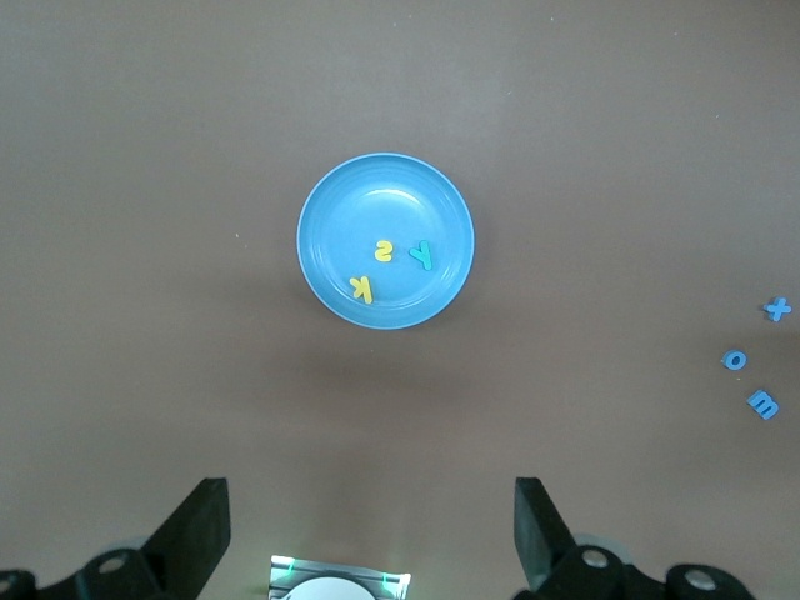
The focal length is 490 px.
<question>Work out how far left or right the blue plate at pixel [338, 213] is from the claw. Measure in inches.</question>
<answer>2.6 inches to the left.</answer>
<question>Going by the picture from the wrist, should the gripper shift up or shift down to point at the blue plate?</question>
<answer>Up.</answer>
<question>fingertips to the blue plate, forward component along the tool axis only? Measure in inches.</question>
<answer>15.6 inches.</answer>
